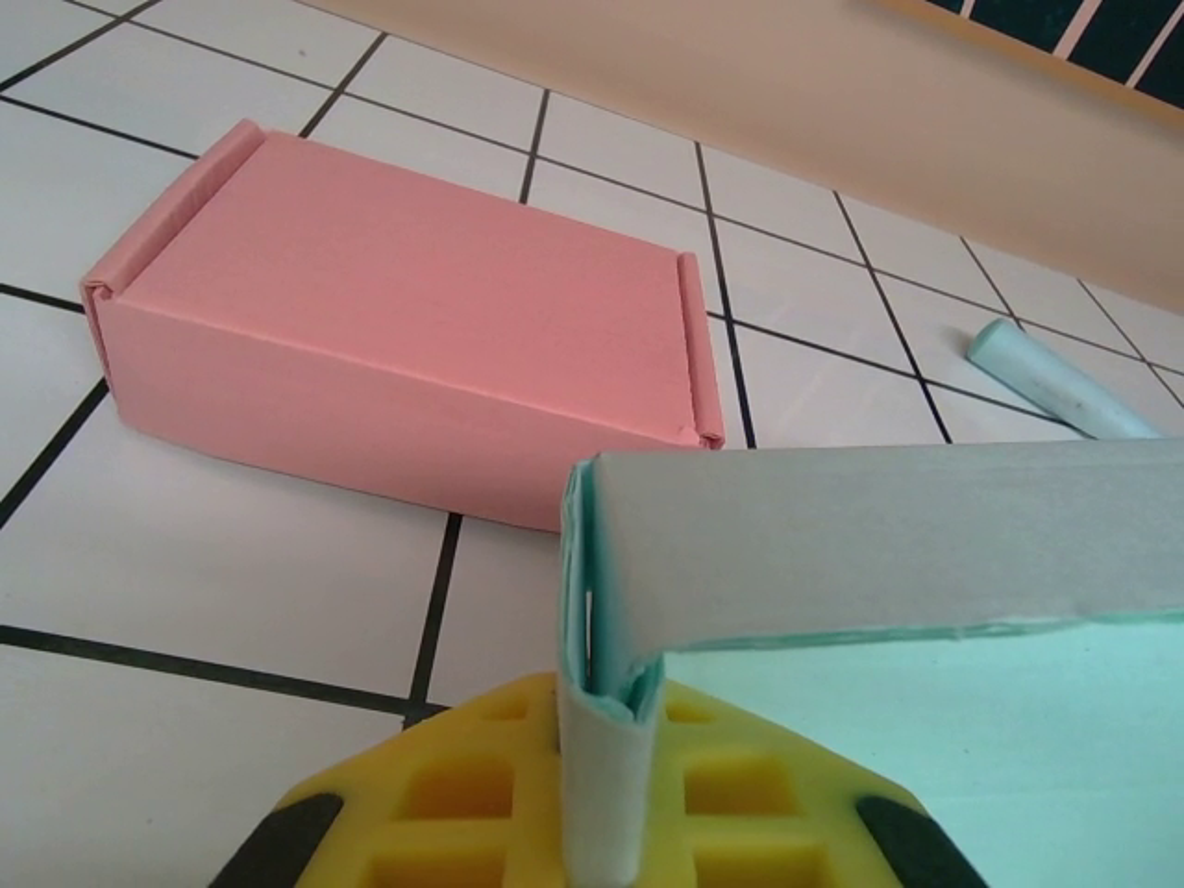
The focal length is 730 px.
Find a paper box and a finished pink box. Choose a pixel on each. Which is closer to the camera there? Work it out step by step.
Paper box: pixel (861, 544), depth ≈ 6.7 cm
Finished pink box: pixel (330, 315), depth ≈ 17.9 cm
Compare the depths: 6.7 < 17.9
Closer: paper box
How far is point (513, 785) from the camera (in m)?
0.07
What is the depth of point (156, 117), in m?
0.29
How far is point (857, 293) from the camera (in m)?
0.39
